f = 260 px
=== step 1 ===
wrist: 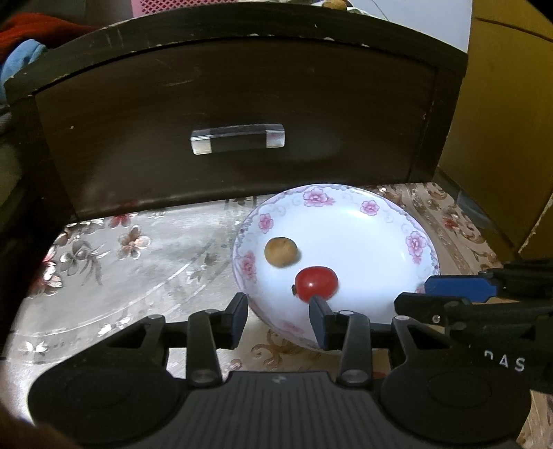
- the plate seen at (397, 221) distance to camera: 0.24 meters.
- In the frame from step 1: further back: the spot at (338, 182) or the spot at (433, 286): The spot at (338, 182).
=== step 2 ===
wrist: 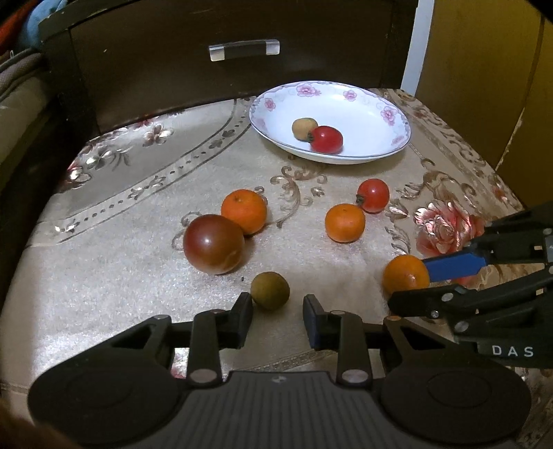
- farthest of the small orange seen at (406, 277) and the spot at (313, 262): The spot at (313, 262).
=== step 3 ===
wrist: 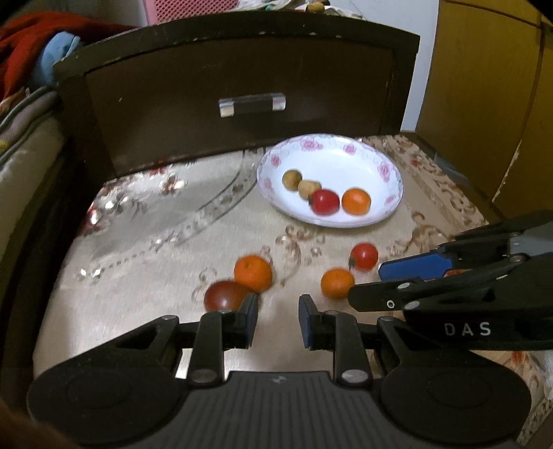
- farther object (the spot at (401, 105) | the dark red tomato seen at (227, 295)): The spot at (401, 105).
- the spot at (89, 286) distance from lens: 0.22 meters.
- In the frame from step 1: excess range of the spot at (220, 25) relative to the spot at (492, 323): 0.08 meters.
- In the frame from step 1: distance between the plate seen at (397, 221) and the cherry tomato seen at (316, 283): 0.12 meters.
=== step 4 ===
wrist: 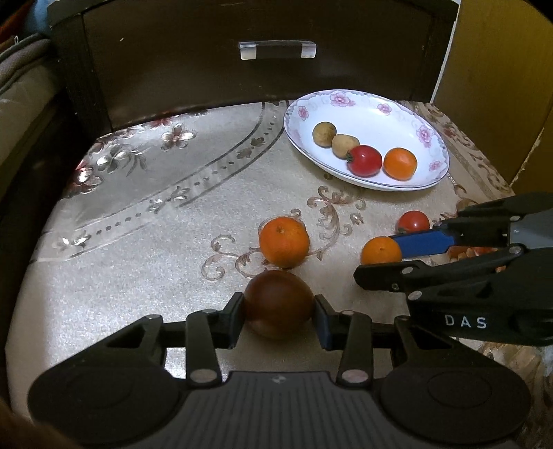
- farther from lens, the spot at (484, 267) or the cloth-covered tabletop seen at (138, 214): The cloth-covered tabletop seen at (138, 214).
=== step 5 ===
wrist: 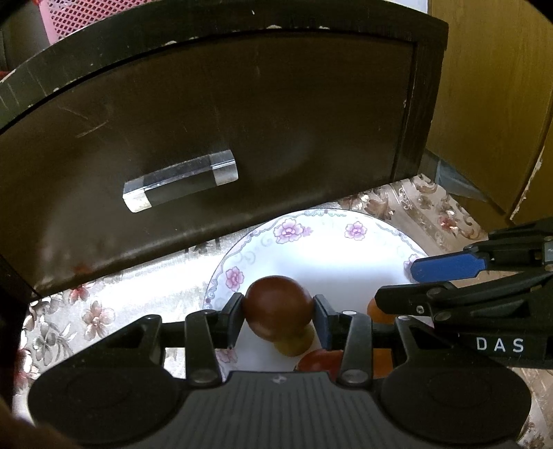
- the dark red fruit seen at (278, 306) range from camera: 0.13 meters.
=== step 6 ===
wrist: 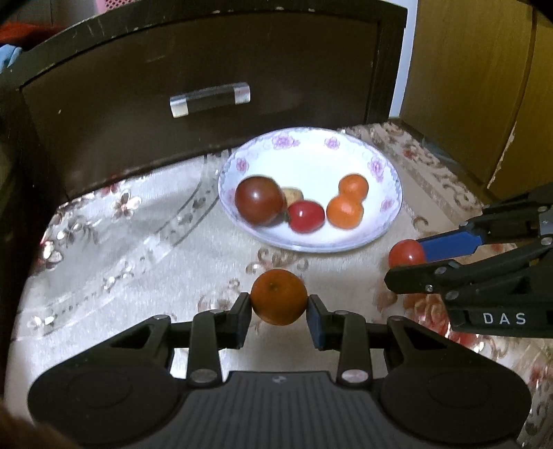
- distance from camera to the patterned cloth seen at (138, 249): 0.23 meters.
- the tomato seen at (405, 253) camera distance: 0.16 meters.
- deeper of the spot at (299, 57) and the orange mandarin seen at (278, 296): The spot at (299, 57).
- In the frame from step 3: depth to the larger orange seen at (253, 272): 0.22 meters.
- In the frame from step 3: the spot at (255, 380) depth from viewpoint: 0.06 meters.
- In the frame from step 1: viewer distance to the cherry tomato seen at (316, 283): 0.19 meters.
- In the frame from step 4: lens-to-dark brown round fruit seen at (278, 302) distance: 0.13 meters.
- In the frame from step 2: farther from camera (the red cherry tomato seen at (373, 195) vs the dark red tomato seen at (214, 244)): The red cherry tomato.
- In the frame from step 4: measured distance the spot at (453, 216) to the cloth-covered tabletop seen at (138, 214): 0.30 meters.
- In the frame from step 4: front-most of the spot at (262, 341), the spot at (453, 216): The spot at (262, 341).
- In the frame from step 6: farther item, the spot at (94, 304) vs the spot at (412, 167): The spot at (412, 167).
